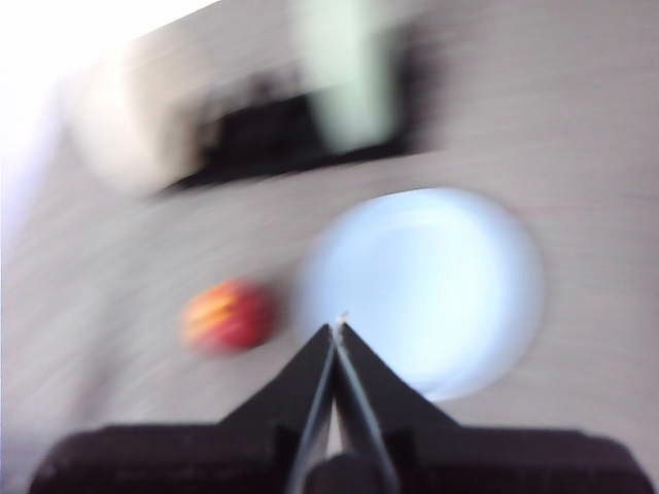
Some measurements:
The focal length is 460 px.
<question>From the camera's view, which side of the gripper, right or left, is the same side the apple is on?</question>
<answer>left</answer>
<question>Between the apple and the image centre, which has the smaller pixel x-coordinate, the centre or the object?</question>
<answer>the object</answer>
